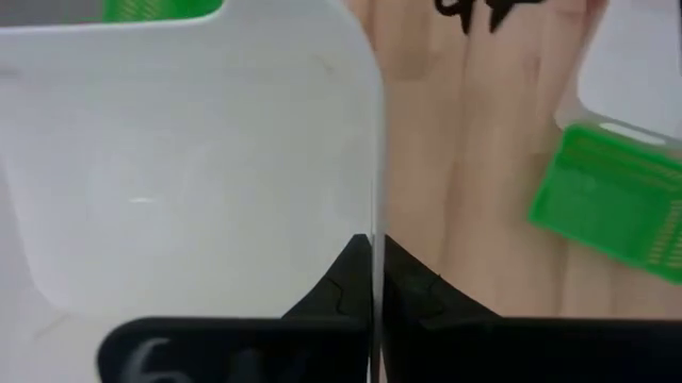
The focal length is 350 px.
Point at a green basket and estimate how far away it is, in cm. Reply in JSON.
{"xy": [607, 201], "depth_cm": 39.2}
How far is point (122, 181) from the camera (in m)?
0.187
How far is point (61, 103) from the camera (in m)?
0.177
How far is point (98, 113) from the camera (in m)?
0.180
